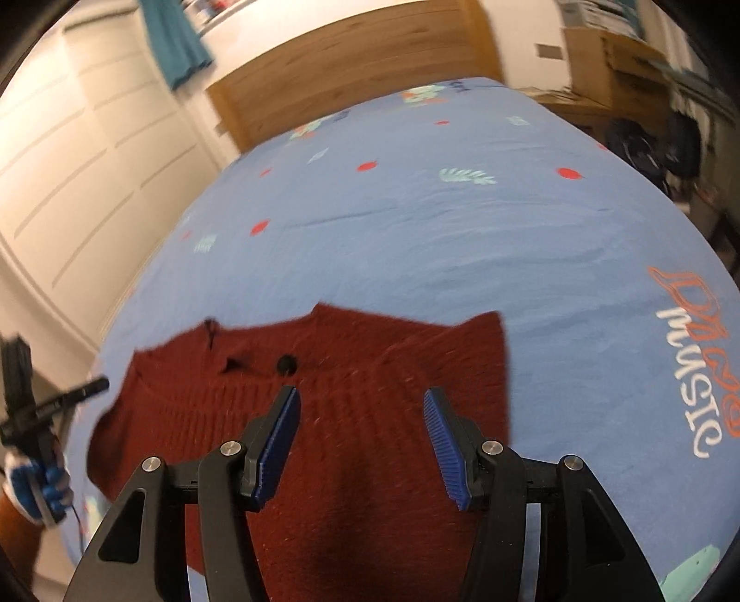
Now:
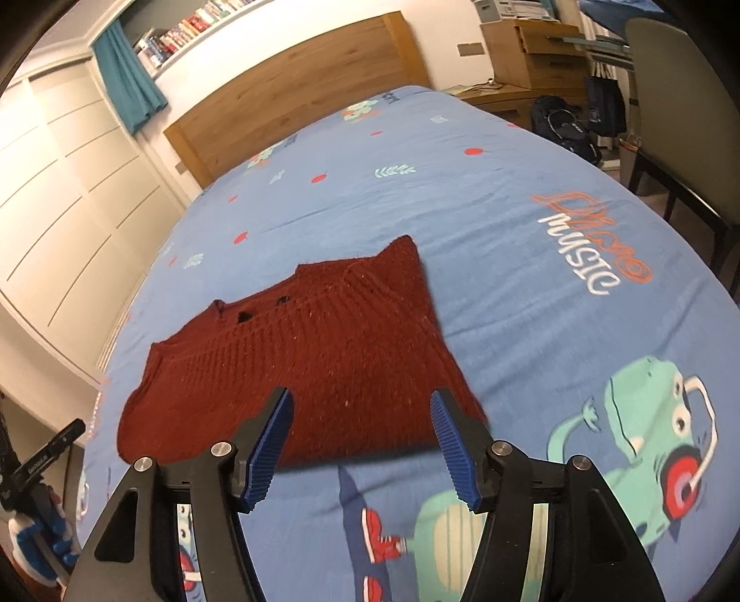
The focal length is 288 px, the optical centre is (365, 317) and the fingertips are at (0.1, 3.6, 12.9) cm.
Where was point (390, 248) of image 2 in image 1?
[465, 332]
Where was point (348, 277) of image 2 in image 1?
[384, 372]
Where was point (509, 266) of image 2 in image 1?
[619, 389]
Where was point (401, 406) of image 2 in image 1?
out of view
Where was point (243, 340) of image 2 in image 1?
[220, 417]
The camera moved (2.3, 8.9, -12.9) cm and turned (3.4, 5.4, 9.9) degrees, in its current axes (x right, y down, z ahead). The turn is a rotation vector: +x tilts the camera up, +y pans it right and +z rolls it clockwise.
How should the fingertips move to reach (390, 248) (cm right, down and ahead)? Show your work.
Same point in image 1: (465, 332)
Lens distortion: small
With the camera's turn undone = (465, 332) rotated by (-3.4, -5.4, -9.9) degrees = (438, 334)
Parallax in y = 334 - 248 = 86 px
Pixels from centre = 334 - 317 = 17 px
Depth = (focal length * move down - pixels from centre * move ahead) / parallax = (288 * 8.9 - 17 * (-12.9)) / 86 = (2563.2 - (-219.3)) / 86 = 2782.5 / 86 = 32.4 cm
Right of the camera ≈ 2.9 cm
Down from the camera ≈ -7.9 cm
From the fingertips = (right, down, depth) - fingertips = (2.9, -7.9, 32.4) - (0.1, 3.6, 12.9) = (2.8, -11.5, 19.5) cm
Between the fingers? no
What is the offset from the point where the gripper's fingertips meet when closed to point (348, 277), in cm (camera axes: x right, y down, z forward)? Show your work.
Same point in image 1: (384, 372)
Lens distortion: small
With the camera's turn undone = (384, 372) rotated by (-3.4, -5.4, -9.9) degrees = (368, 388)
Parallax in y = 388 - 277 = 111 px
Pixels from centre = 388 - 317 = 71 px
Depth = (focal length * move down - pixels from centre * move ahead) / parallax = (288 * 8.9 - 71 * (-12.9)) / 111 = (2563.2 - (-915.9)) / 111 = 3479.1 / 111 = 31.3 cm
Right of the camera = (x - centre x) * depth / focal length = (348 - 365) * 31.3 / 288 = -1.8 cm
Down from the camera = (y - centre y) * depth / focal length = (277 - 317) * 31.3 / 288 = -4.3 cm
From the fingertips = (right, down, depth) - fingertips = (-1.8, -4.3, 31.3) - (0.1, 3.6, 12.9) = (-1.9, -7.9, 18.4) cm
Between the fingers? no
